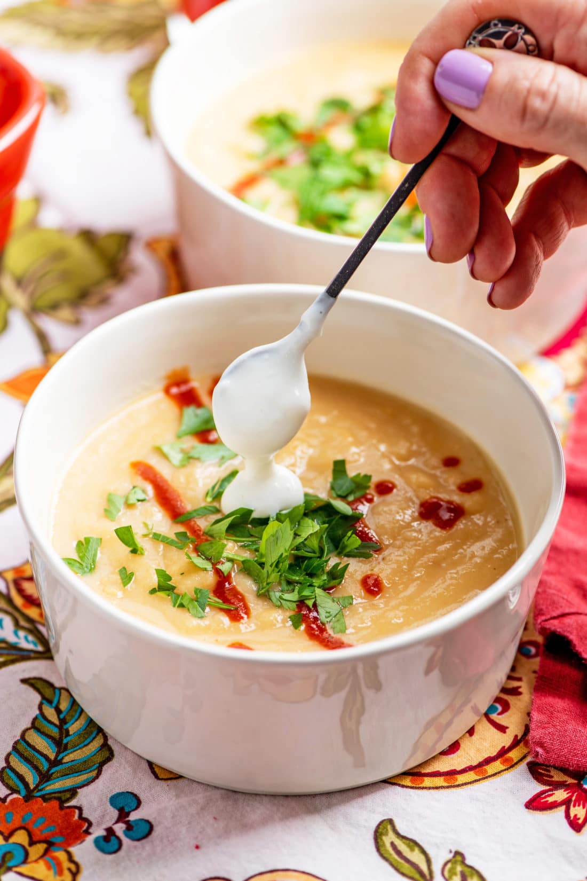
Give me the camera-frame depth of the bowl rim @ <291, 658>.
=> 36.5 centimetres
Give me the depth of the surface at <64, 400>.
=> 45.4 centimetres
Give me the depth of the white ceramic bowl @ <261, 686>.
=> 37.1 centimetres
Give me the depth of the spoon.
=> 42.3 centimetres
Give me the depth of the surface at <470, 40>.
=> 39.5 centimetres
